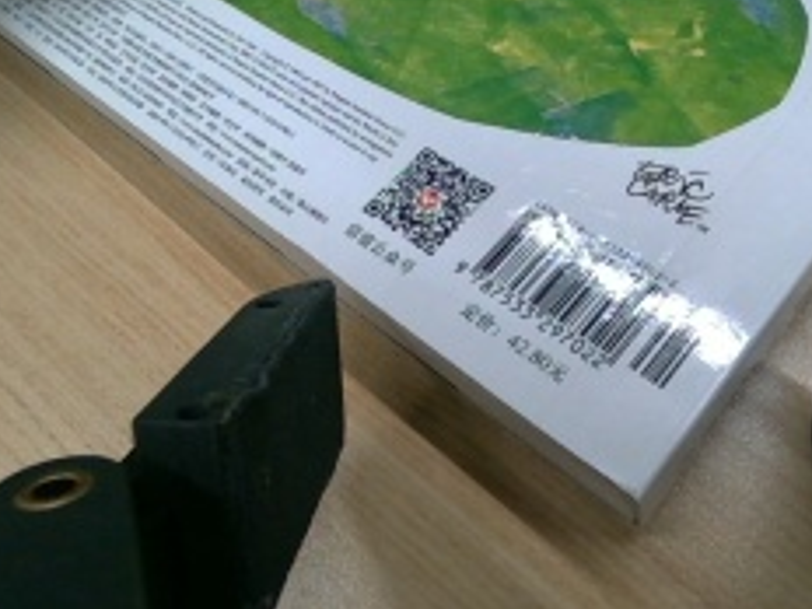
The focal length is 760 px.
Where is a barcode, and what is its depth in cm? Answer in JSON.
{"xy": [582, 281], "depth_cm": 9.2}
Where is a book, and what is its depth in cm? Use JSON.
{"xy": [551, 106], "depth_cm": 10.5}
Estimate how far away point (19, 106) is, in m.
0.149
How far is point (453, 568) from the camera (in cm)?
10.1
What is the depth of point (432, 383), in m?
0.114
